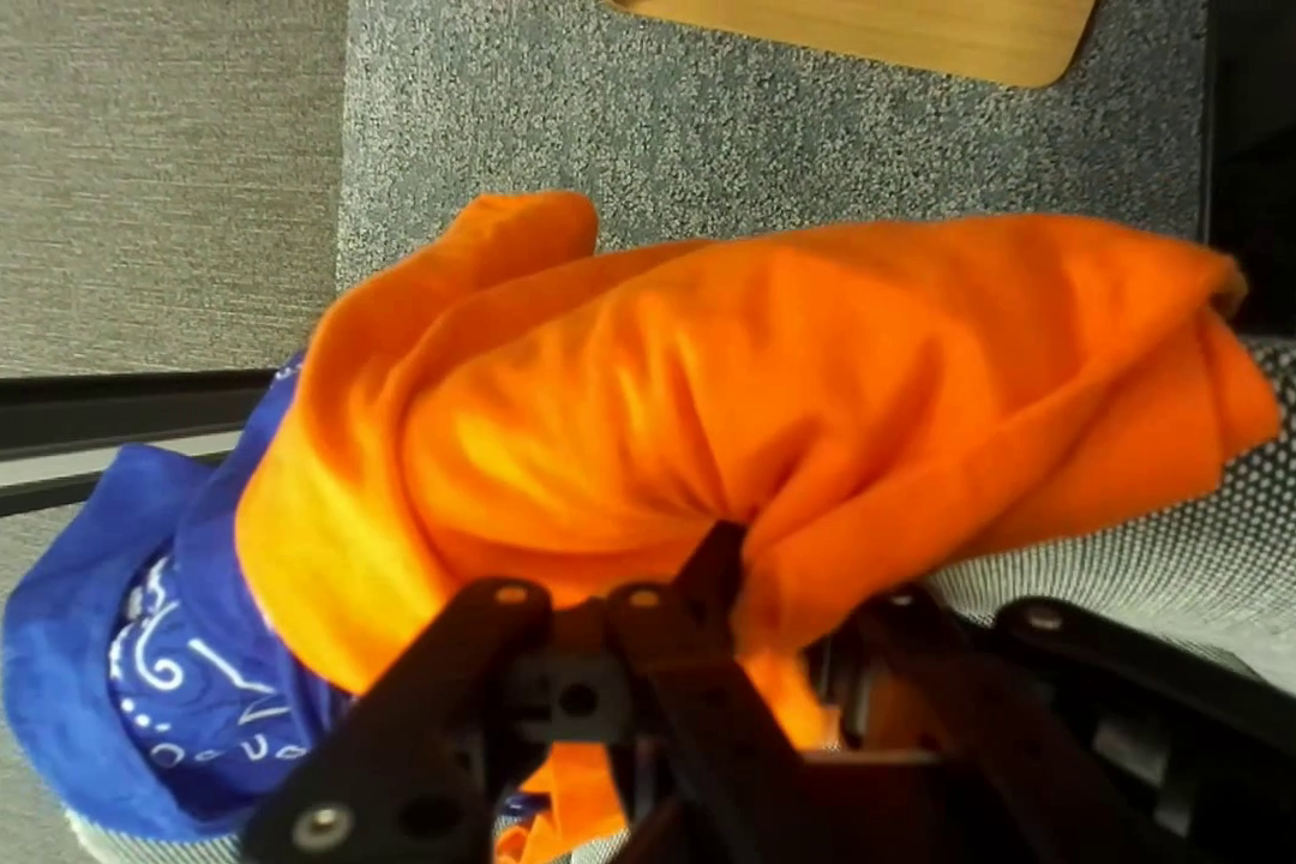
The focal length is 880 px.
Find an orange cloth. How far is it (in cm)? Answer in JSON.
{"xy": [852, 347], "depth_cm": 13.6}
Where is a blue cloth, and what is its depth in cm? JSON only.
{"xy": [192, 673], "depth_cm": 18.3}
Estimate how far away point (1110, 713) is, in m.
0.112
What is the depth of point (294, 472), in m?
0.157
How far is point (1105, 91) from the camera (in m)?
0.839
